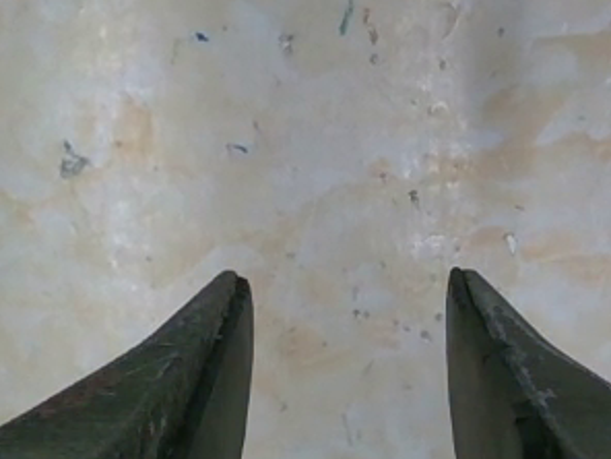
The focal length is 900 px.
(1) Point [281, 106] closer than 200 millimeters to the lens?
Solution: no
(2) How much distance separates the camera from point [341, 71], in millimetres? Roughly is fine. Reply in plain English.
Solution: 249 millimeters or so.
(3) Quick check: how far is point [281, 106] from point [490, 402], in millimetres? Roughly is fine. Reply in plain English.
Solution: It comes to 173 millimeters.
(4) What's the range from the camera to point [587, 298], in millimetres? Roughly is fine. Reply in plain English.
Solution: The camera is 248 millimeters from point [587, 298].
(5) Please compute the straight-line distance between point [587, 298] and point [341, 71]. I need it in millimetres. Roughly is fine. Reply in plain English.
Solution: Roughly 94 millimeters in a straight line.
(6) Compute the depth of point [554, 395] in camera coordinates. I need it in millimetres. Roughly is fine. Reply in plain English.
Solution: Around 92 millimeters.
